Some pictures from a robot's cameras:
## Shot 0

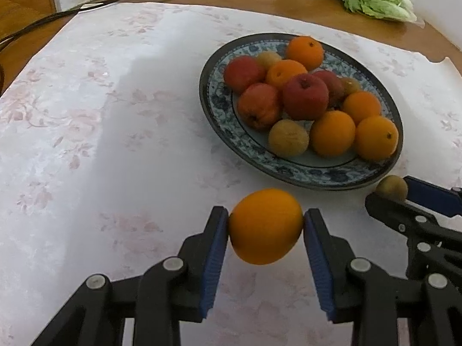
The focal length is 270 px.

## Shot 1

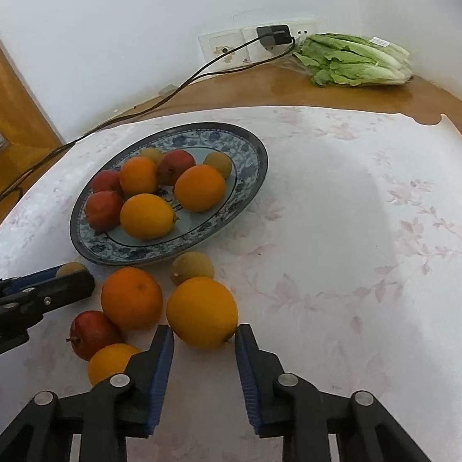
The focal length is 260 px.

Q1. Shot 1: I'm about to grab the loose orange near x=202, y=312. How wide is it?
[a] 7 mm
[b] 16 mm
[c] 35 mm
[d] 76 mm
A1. c

